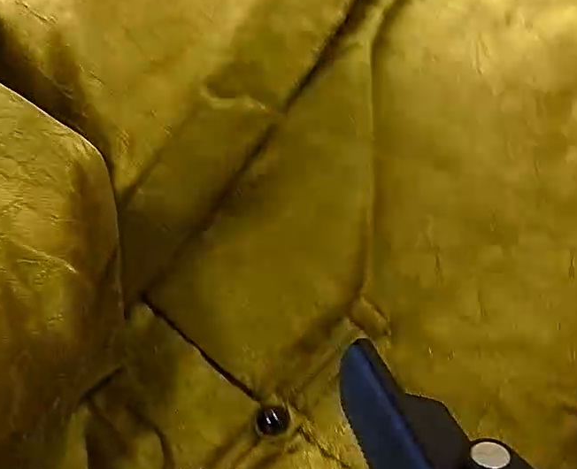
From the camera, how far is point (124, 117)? 17.2 cm.
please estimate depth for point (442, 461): 8.1 cm.
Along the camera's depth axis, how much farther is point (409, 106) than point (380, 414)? 9.9 cm.
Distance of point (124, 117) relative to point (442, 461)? 14.3 cm.
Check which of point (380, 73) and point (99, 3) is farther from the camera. Point (380, 73).
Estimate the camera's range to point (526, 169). 18.0 cm.
